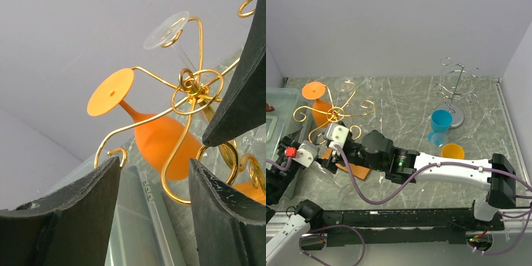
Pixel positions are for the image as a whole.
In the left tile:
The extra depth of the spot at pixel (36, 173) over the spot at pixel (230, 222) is 57.8 centimetres.
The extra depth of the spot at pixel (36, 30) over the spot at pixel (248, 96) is 50.7 centimetres.
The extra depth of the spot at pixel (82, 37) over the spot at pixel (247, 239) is 60.2 centimetres.
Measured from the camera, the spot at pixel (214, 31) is 70.0 centimetres away.
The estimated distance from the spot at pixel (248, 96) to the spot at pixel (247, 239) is 8.8 centimetres.
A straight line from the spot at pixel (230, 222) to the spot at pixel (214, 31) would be 75.3 centimetres long.
